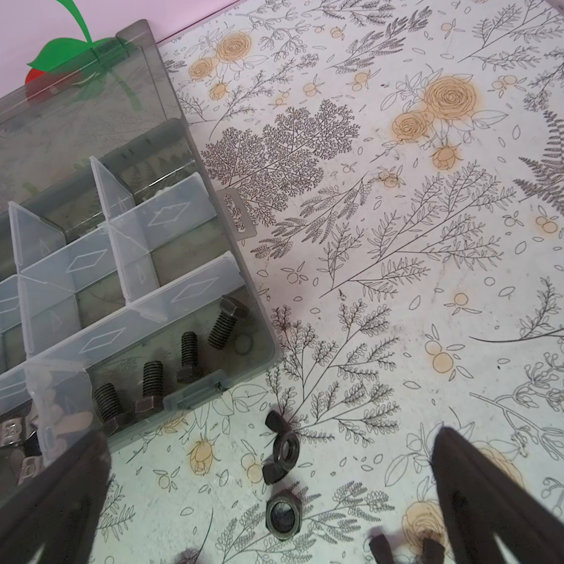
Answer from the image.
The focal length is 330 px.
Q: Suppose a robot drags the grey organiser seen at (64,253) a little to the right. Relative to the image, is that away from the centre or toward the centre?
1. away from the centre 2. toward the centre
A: 2
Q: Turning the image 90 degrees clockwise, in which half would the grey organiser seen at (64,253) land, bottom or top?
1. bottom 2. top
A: 2
